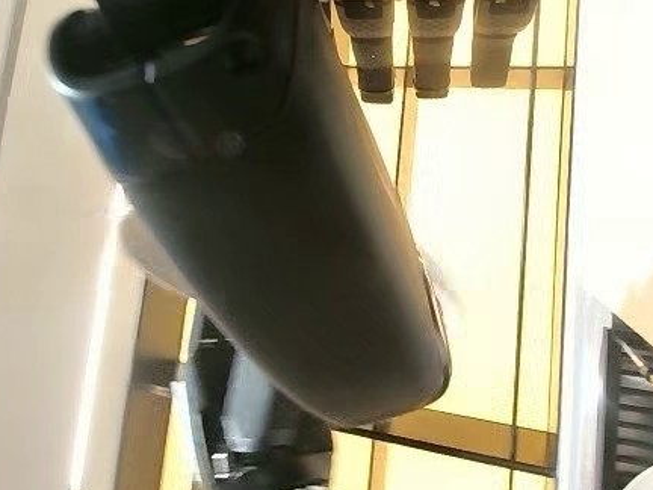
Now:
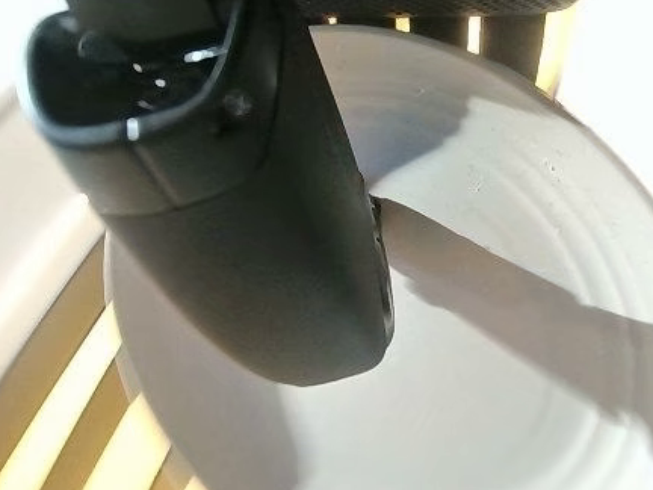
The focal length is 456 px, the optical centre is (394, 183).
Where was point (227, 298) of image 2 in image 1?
on the gripper
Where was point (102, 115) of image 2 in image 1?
on the gripper
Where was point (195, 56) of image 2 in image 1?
moved
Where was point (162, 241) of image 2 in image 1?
on the gripper
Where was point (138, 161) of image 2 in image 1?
on the gripper
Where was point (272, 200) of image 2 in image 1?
on the gripper
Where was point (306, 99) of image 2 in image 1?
on the gripper
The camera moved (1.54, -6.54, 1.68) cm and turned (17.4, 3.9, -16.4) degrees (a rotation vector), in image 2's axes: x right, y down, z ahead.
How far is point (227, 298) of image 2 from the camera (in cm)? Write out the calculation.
In image 1: it moves with the camera, so can't triangulate
Depth by eye ≈ 6.9 cm
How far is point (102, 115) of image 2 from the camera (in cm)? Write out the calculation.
In image 1: it moves with the camera, so can't triangulate
Depth by eye ≈ 5.1 cm
